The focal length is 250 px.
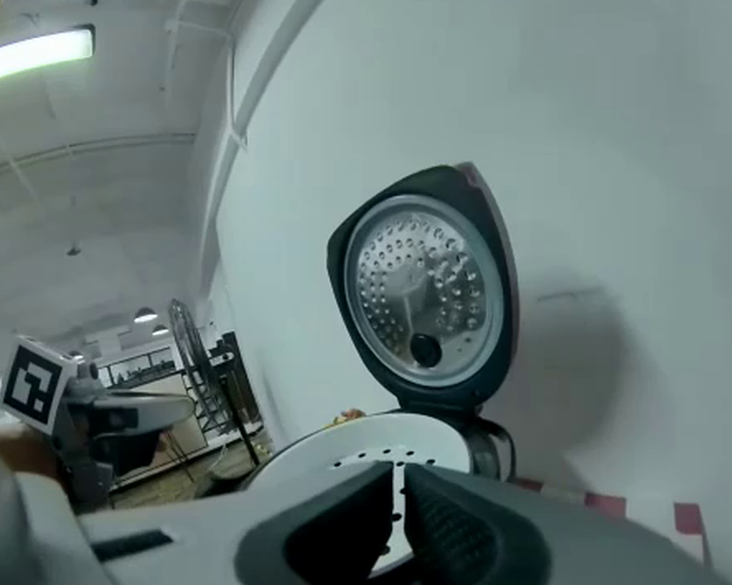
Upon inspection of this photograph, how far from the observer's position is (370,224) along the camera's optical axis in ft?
1.030

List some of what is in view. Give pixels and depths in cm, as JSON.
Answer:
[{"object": "tray", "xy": [366, 450], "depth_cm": 29.1}, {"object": "lid", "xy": [424, 295], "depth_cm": 28.4}]

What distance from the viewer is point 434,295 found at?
0.273 meters

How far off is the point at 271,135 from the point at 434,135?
30.39 inches

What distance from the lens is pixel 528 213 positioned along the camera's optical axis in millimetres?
289

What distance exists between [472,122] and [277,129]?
77.3 centimetres

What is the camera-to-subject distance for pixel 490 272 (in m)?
0.210

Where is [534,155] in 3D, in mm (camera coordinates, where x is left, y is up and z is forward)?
(-210, 190, 272)

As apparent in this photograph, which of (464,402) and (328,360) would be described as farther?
(328,360)

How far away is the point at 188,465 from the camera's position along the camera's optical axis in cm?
210.2

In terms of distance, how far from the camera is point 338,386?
73.6 centimetres

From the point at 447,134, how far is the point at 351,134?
0.842 ft

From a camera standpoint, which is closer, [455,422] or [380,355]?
[455,422]

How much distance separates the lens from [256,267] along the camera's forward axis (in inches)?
46.88

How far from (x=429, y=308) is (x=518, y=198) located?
19.8 cm

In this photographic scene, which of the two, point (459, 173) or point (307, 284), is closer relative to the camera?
point (459, 173)

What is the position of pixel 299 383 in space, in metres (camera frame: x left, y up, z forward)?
(0.290, -0.373, 0.999)

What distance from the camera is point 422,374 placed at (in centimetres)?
30.5
